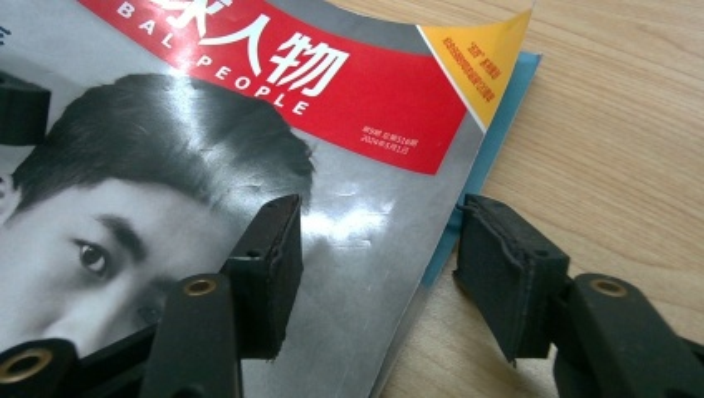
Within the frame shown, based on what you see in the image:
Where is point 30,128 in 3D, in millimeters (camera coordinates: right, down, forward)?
(-113, -25, 126)

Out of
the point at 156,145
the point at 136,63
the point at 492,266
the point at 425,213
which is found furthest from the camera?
the point at 136,63

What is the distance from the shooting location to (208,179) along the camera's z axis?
0.432 feet

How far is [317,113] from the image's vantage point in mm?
141

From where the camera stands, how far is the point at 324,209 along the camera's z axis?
0.407 ft

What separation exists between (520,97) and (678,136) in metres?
0.052

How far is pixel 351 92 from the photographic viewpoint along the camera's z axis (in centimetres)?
14.3

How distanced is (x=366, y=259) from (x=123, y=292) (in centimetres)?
7.9

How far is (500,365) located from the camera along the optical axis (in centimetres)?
10.0

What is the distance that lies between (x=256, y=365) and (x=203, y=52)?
13.4 centimetres

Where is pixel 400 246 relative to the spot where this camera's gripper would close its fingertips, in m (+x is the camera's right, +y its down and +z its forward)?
(0.007, 0.009, 0.003)

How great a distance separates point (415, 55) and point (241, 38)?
0.078 metres

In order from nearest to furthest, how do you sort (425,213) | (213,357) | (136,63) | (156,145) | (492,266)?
(213,357)
(492,266)
(425,213)
(156,145)
(136,63)

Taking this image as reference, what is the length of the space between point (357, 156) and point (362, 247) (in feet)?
0.113

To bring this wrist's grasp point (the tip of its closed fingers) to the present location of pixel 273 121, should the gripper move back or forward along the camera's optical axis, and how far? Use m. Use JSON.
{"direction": "forward", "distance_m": 0.029}

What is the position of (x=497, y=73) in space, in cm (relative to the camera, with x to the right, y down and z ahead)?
(5.2, -4.4, 12.8)

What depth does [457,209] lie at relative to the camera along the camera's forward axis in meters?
0.106

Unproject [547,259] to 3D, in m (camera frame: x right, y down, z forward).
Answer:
(0.035, 0.011, 0.065)

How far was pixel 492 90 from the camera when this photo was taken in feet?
0.416

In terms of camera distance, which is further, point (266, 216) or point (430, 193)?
point (430, 193)

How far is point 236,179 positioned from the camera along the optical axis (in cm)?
13.1

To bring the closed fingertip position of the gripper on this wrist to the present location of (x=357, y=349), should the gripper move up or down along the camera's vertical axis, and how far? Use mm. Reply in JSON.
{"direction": "down", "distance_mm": 37}

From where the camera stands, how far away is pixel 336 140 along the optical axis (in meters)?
0.135

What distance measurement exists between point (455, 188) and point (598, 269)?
0.156ft

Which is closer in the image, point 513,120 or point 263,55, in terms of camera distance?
point 513,120

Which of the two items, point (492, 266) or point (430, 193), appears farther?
point (430, 193)

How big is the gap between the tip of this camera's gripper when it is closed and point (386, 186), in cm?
1.7
